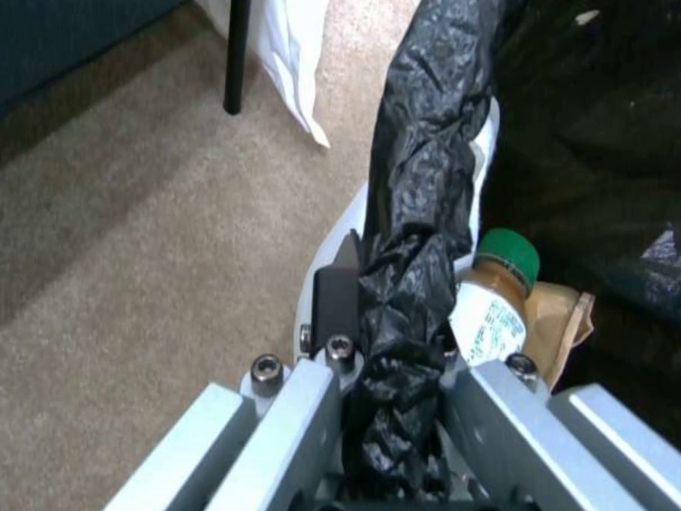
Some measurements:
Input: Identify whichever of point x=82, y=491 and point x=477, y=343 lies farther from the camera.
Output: point x=82, y=491
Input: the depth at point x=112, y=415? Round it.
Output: about 35cm
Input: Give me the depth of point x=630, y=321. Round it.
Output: about 23cm
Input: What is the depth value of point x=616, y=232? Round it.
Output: about 22cm
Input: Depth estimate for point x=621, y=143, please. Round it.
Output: about 20cm
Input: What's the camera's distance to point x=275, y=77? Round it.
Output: about 58cm
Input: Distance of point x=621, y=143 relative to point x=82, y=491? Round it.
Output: about 46cm
